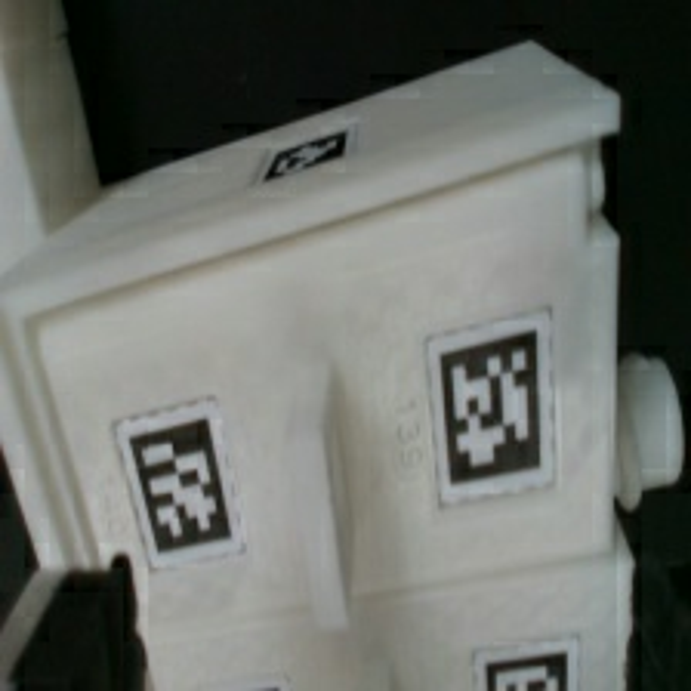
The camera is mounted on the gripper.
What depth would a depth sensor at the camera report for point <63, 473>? about 121 mm
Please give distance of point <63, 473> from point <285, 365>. about 59 mm
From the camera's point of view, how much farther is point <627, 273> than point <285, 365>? about 47 mm
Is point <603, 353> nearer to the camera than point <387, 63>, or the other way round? point <603, 353>
